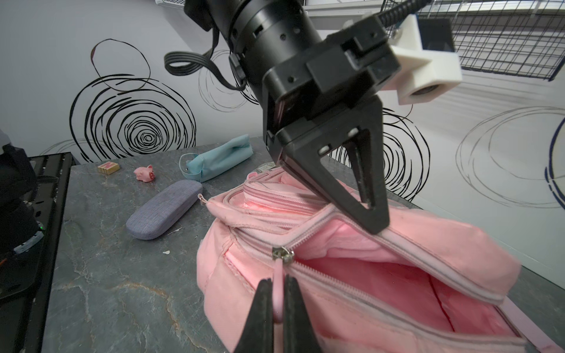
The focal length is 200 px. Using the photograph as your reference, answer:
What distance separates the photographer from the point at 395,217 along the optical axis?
130mm

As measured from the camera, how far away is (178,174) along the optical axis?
511mm

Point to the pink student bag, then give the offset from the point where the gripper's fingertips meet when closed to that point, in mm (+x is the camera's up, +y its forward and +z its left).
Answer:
(232,284), offset (-19, 39, 28)

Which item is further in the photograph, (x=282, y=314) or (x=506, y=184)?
(x=506, y=184)

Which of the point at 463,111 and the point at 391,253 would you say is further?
the point at 463,111

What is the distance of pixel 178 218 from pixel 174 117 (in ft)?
1.307

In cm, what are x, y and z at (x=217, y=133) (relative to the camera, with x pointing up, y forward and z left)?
(15.0, 76.1, 22.5)

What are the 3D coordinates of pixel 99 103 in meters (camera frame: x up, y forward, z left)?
(0.179, 0.524, 0.470)

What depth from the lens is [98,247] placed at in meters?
0.319

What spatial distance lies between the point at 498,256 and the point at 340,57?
14.1 cm

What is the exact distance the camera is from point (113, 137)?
1.867ft

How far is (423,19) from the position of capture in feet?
0.416

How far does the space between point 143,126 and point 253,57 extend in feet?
2.048

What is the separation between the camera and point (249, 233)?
0.151m

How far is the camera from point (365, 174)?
132mm

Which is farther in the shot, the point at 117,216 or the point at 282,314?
the point at 117,216

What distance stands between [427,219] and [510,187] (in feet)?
1.654

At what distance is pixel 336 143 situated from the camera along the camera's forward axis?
4.61 inches
